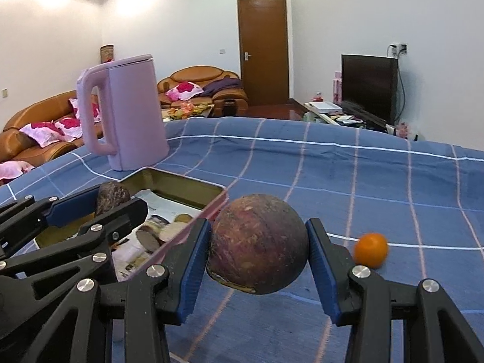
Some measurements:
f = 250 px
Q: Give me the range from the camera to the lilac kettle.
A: Its depth is about 423 millimeters.
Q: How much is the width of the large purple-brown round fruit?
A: Something like 43 millimeters.
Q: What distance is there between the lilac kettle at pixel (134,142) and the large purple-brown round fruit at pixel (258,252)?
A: Close to 410 millimeters.
